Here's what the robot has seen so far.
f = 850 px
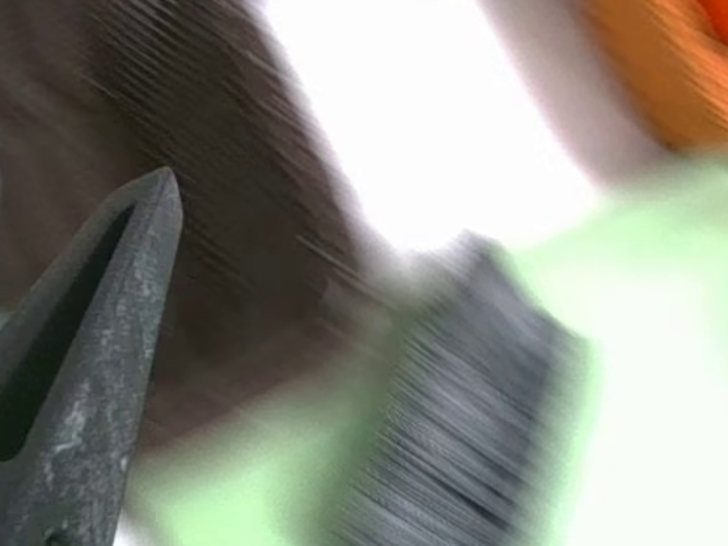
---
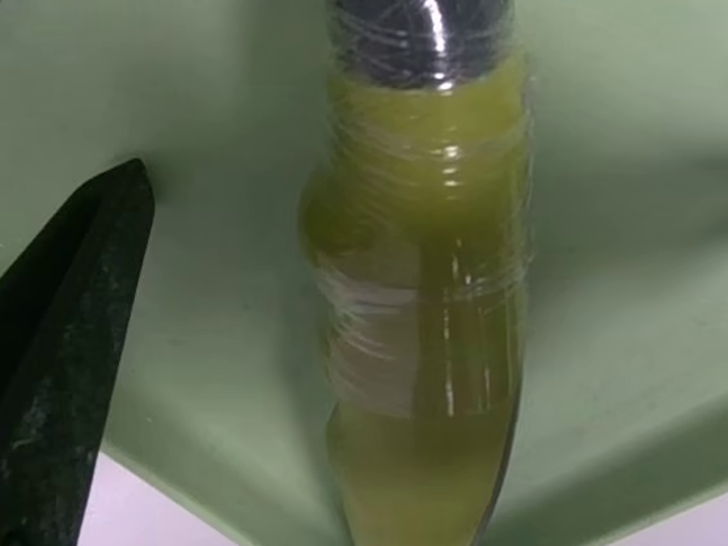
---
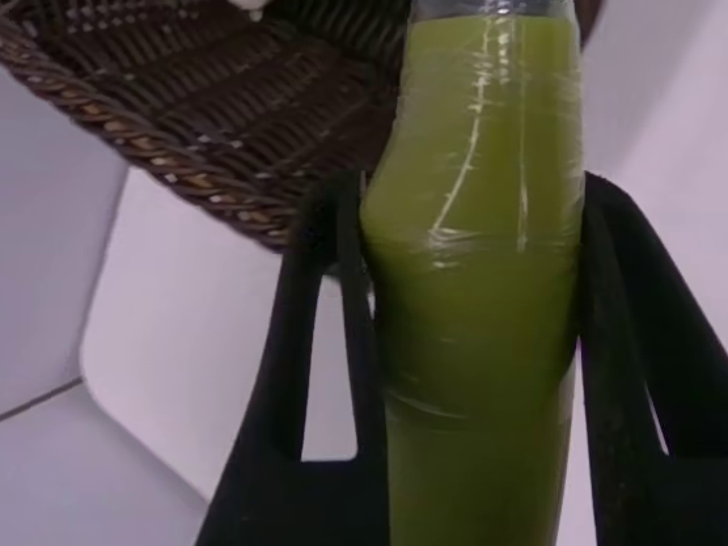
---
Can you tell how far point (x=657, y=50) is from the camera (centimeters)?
About 28.1 centimetres.
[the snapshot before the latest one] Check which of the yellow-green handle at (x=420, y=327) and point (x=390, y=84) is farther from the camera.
The farther one is the yellow-green handle at (x=420, y=327).
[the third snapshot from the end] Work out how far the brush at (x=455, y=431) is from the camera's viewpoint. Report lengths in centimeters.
Roughly 34.3 centimetres.
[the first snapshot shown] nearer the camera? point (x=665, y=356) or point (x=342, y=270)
Closer: point (x=342, y=270)
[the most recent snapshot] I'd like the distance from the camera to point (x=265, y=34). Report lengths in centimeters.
That's 32.5 centimetres.
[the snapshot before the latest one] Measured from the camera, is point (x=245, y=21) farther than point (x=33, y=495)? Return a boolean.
true
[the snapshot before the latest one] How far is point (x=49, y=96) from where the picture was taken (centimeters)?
Somewhere near 11.9 centimetres.
